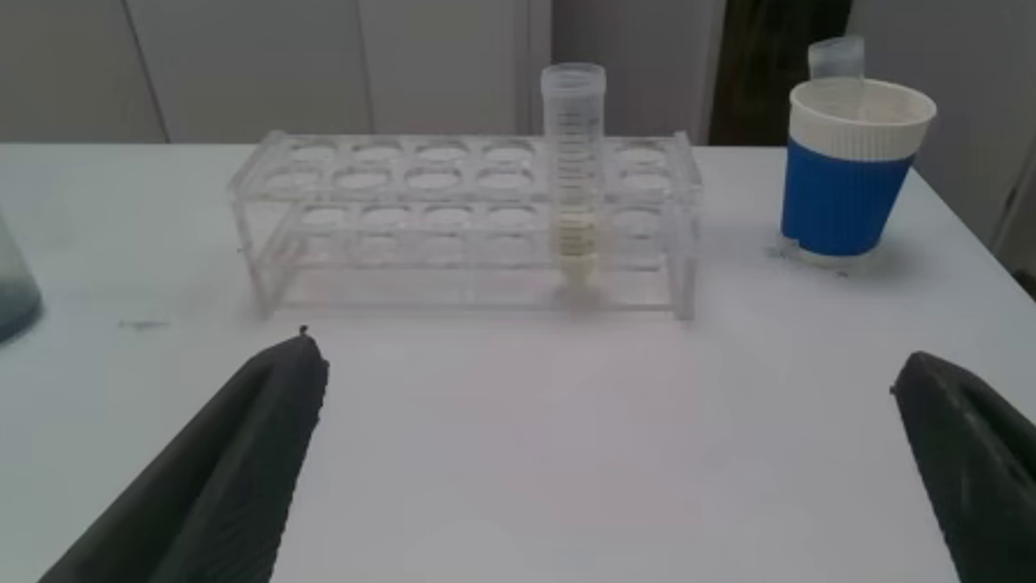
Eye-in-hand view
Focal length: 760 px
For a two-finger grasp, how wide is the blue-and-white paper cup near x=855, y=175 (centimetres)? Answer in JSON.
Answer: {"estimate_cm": 6.2}
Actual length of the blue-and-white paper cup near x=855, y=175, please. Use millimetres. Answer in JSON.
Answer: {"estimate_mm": 103}
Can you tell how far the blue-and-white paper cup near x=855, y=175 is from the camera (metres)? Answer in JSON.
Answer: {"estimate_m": 0.413}
